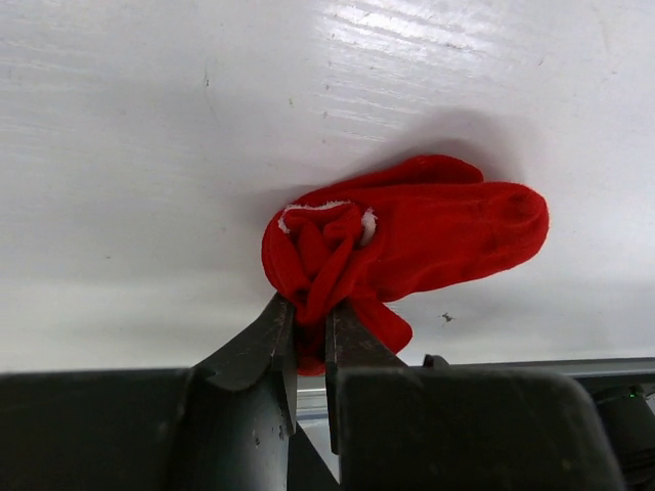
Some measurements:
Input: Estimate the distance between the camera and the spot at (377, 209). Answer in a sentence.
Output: The spot at (377, 209) is at a depth of 0.135 m.
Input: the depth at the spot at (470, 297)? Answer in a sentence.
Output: From where the picture was taken, the spot at (470, 297) is about 0.216 m away.
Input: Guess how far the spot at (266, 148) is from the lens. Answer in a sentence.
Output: The z-distance from the camera to the spot at (266, 148) is 0.120 m.
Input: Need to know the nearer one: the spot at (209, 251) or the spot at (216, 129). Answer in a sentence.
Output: In this photo, of the spot at (209, 251) and the spot at (216, 129), the one closer to the camera is the spot at (216, 129).
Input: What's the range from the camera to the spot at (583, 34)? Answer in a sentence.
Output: Along the camera's viewing axis, the spot at (583, 34) is 0.106 m out.
